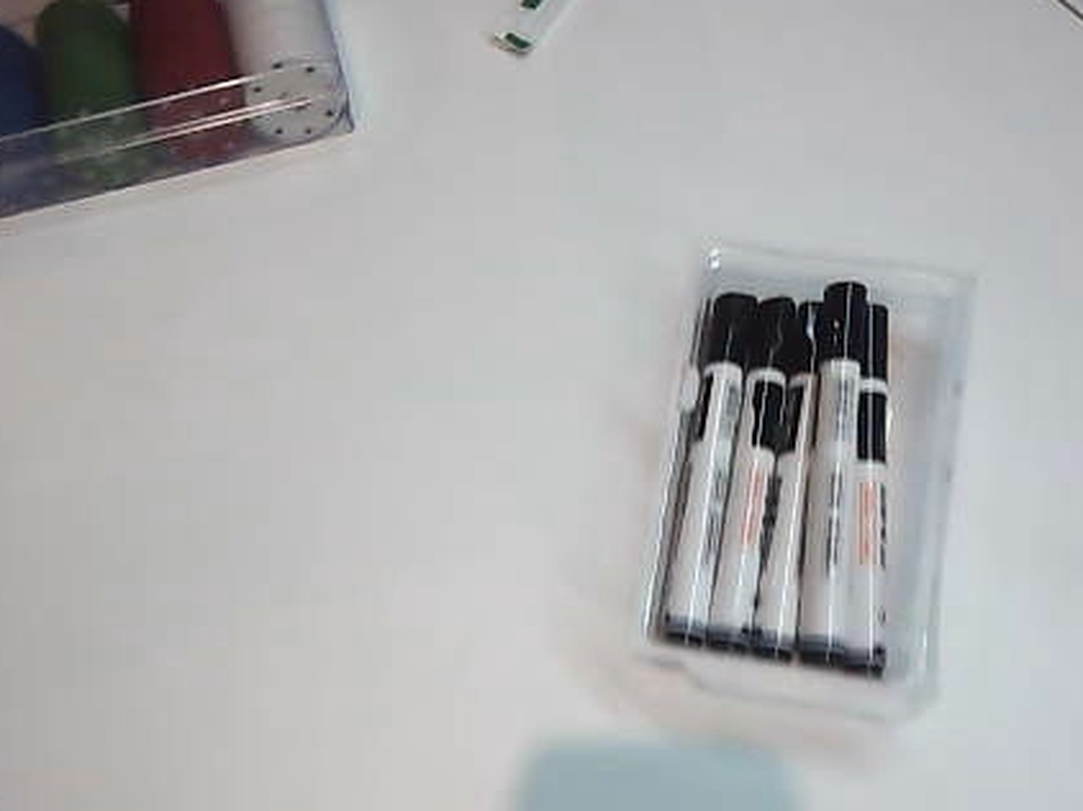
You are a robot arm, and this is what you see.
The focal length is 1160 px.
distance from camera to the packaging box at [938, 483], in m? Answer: 0.429 meters
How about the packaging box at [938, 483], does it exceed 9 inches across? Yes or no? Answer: No
